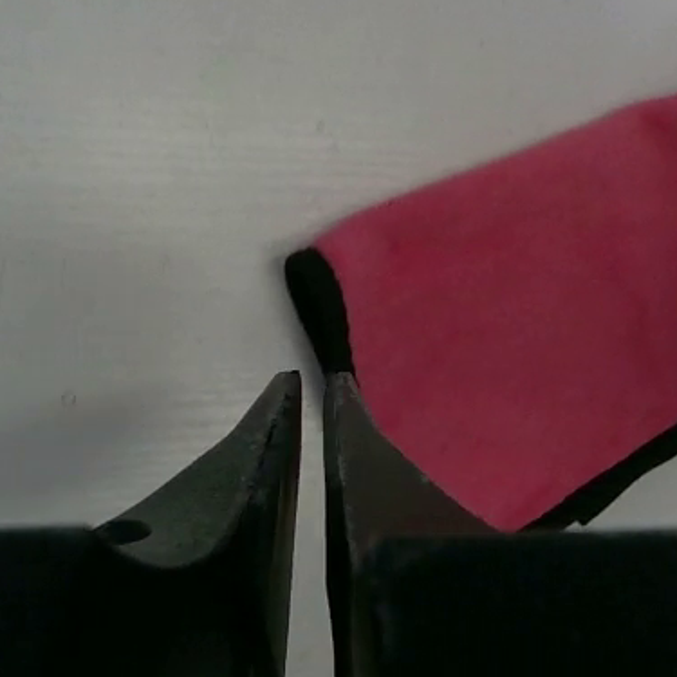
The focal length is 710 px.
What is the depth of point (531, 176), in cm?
27.2
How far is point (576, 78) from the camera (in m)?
0.288
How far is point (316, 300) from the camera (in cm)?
22.7
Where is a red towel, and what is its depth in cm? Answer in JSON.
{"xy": [556, 313], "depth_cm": 27.6}
